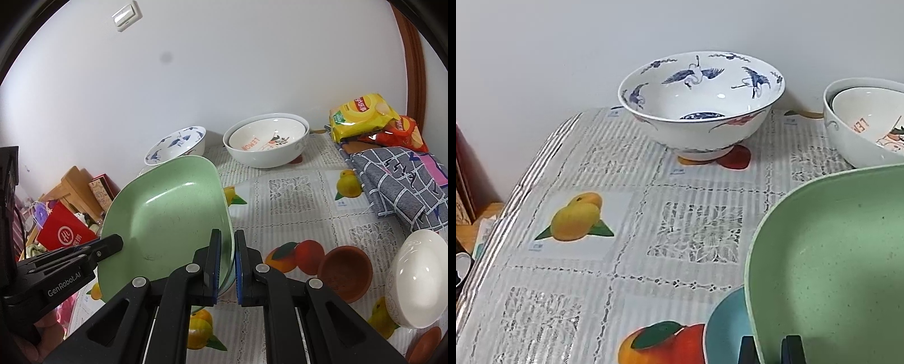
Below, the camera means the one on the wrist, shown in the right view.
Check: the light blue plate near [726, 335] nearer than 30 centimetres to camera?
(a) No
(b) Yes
(b) Yes
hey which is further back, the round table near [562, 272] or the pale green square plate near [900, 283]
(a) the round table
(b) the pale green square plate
(a) the round table
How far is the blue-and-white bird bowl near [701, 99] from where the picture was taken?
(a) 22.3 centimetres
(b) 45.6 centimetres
(b) 45.6 centimetres
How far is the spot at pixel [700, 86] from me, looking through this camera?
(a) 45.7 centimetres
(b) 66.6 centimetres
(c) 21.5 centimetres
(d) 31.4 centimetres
(a) 45.7 centimetres
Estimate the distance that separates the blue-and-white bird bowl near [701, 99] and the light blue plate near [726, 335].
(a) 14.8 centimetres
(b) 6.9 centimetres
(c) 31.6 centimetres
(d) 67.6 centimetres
(c) 31.6 centimetres
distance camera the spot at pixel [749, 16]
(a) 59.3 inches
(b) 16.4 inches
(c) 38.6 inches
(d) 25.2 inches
(b) 16.4 inches
